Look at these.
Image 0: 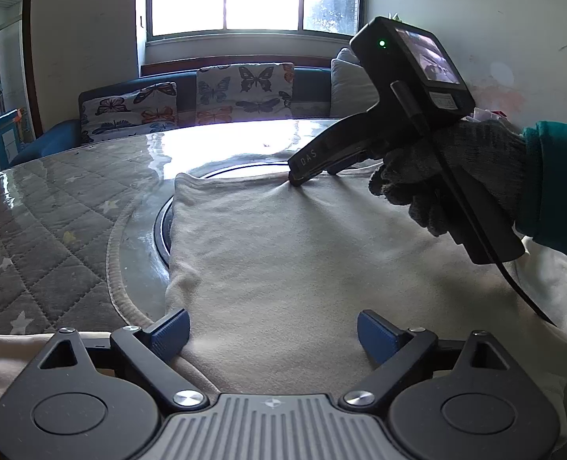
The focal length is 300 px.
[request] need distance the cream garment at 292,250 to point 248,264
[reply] 3.6cm.
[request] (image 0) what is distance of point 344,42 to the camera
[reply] 250.2cm.
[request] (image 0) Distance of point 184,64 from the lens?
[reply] 187.3cm.
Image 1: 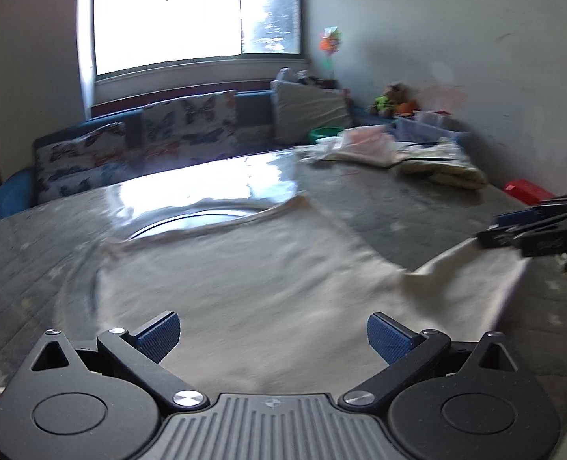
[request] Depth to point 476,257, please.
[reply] 29.4cm.
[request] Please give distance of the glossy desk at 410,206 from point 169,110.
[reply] 167.1cm.
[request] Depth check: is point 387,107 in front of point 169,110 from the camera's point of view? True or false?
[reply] False.
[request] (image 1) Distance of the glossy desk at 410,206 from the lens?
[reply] 43.0cm.
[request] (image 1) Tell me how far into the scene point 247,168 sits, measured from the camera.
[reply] 58.2cm.
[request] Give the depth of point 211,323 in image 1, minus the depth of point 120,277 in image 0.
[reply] 3.8cm.
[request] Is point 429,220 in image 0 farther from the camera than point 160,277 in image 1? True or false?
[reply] False.
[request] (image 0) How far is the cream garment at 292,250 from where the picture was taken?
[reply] 22.3cm.
